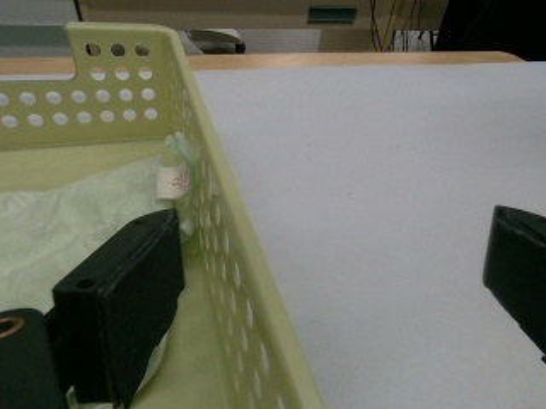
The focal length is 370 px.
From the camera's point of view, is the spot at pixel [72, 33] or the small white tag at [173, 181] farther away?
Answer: the spot at pixel [72, 33]
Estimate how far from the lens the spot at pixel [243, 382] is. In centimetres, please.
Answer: 13.5 centimetres
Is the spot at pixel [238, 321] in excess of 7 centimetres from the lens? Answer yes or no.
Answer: yes
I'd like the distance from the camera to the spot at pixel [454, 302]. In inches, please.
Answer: 8.1 inches
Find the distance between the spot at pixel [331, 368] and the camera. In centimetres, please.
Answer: 17.3 centimetres
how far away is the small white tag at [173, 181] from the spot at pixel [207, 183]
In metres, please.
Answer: 0.046 metres
